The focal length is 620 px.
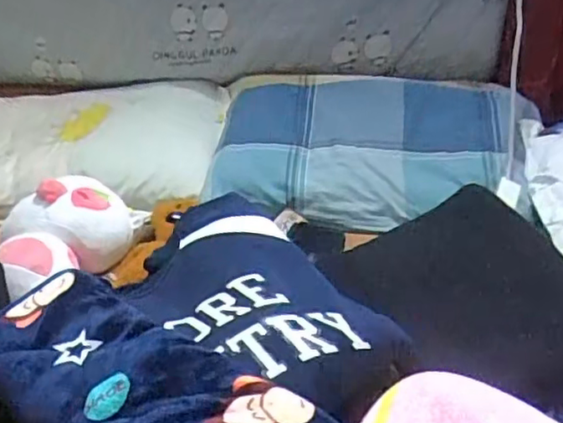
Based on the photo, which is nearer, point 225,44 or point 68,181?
point 68,181

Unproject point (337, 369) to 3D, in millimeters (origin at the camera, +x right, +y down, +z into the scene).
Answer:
(47, 134, 531)

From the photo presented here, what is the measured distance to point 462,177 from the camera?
96.2 centimetres

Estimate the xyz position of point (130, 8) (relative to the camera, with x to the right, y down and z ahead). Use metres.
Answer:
(-0.281, -0.377, 1.130)

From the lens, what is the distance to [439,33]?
1.14 m

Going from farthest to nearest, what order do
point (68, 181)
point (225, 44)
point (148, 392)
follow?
1. point (225, 44)
2. point (68, 181)
3. point (148, 392)

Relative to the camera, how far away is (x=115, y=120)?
1.07 metres

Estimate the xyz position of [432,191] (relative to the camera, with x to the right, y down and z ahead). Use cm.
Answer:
(22.8, -3.1, 94.6)

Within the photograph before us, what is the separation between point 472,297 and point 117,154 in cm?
62.3

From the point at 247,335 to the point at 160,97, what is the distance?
709mm

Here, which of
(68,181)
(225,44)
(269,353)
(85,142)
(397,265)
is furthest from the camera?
(225,44)

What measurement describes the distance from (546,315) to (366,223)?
0.960 feet

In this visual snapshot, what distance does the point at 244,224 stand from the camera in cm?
66.5

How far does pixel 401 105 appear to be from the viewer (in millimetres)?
1069

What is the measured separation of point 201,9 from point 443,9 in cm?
44.2

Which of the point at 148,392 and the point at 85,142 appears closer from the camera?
the point at 148,392

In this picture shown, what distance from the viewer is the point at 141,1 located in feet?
3.66

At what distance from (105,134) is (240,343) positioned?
639 mm

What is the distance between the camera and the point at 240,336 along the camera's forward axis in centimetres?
52.7

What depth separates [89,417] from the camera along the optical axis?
45.4cm

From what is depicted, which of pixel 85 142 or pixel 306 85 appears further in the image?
pixel 306 85

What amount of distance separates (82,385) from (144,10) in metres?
0.83

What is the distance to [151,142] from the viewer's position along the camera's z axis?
107.9 centimetres
